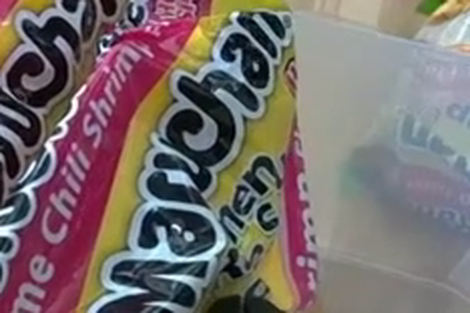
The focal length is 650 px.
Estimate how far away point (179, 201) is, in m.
0.099
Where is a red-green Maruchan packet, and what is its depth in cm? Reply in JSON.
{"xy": [137, 219], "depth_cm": 9.6}
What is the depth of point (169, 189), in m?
0.099
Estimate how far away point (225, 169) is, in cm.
10.4
